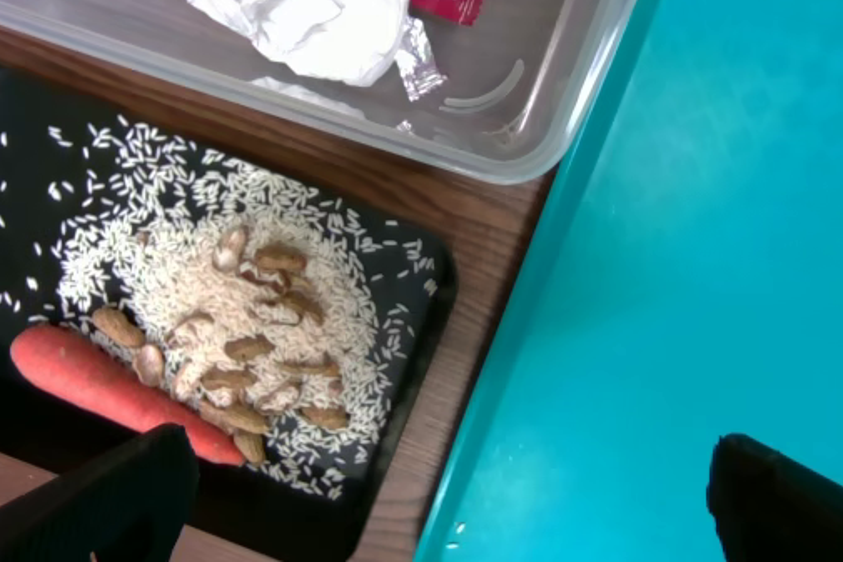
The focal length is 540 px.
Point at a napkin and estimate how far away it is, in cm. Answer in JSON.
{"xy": [311, 10], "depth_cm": 19.9}
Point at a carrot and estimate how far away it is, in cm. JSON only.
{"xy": [85, 377], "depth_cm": 28.0}
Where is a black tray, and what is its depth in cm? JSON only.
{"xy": [418, 377], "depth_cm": 28.3}
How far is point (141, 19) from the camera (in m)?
0.256
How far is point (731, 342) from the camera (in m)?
0.266
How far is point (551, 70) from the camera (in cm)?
24.2
